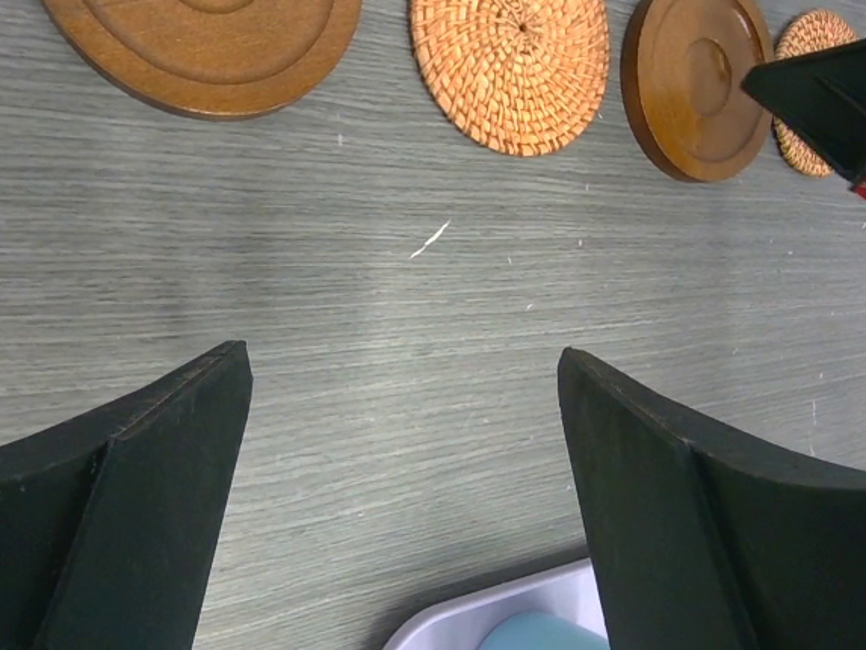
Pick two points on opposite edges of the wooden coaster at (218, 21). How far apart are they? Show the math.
Real size ≈ 9.8 cm
Edges: (55, 21), (355, 21)
Apparent size = 355 - 55 = 300 px
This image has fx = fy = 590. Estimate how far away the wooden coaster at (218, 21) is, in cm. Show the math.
Depth = focal length × real size / apparent size = 590 × 9.8 / 300 = 19.3 cm
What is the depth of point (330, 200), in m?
0.23
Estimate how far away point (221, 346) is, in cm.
13.8
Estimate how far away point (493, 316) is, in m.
0.27
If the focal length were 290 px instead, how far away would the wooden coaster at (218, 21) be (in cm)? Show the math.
Depth = focal length × real size / apparent size = 290 × 9.8 / 300 = 9.5 cm
